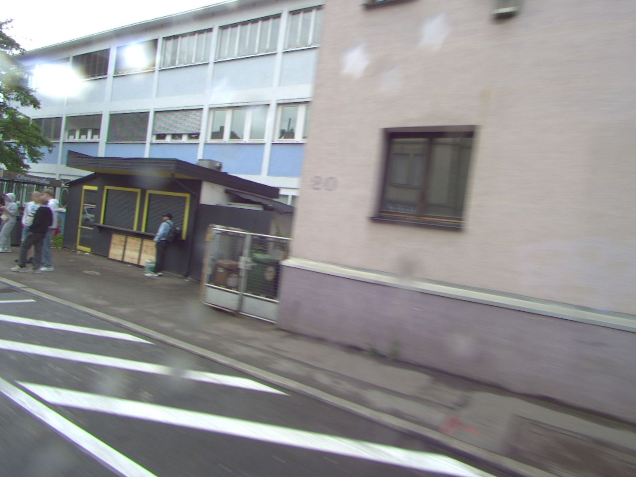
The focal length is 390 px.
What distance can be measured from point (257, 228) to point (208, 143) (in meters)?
8.69

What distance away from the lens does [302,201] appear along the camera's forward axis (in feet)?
21.7

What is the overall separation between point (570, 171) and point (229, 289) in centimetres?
592

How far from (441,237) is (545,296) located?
1.44 metres

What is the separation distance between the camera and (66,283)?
28.5 ft

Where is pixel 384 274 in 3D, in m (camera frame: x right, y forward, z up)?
(0.97, 5.70, -0.51)

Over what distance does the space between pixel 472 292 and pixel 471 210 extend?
1038 millimetres

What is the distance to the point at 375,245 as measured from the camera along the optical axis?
5.86 metres

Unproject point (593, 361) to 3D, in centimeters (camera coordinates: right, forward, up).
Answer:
(306, 420, -132)

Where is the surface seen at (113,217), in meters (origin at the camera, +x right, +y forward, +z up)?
(-6.64, 13.07, 0.64)

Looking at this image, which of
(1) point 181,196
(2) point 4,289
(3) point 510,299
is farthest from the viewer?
(1) point 181,196

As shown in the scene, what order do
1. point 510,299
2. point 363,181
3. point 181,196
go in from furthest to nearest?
point 181,196 > point 363,181 > point 510,299

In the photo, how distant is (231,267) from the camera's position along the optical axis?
299 inches

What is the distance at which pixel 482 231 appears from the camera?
5.05 metres

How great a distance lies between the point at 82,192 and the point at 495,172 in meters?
14.0

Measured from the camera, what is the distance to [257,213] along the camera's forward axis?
9898 mm

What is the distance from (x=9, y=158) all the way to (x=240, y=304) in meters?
17.6

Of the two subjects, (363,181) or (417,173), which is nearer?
(363,181)

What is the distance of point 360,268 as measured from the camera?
5.95 metres

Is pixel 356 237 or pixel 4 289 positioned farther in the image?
pixel 4 289

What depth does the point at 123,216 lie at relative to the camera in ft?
42.0

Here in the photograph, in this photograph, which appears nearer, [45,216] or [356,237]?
[356,237]

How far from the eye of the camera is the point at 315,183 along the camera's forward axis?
647cm
